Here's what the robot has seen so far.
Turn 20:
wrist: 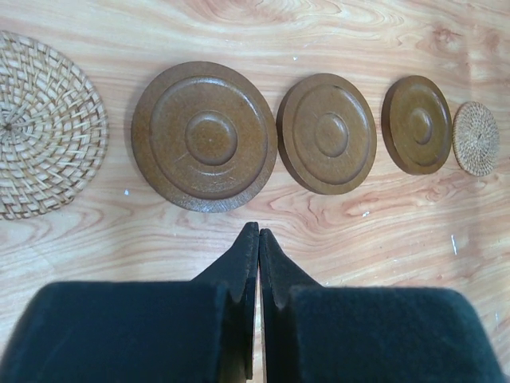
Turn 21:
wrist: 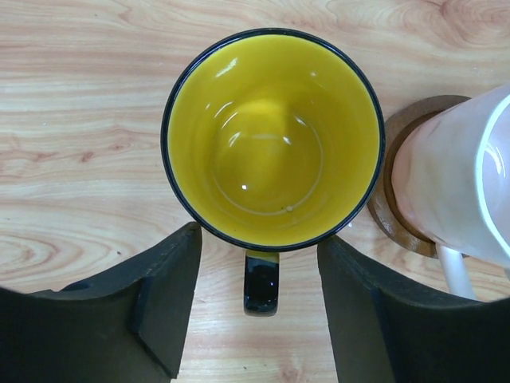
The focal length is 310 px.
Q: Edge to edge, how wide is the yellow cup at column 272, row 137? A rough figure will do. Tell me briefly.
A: Somewhere near 3 inches.
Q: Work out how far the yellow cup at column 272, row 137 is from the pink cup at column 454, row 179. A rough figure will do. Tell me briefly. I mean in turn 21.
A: My estimate is 4 inches.
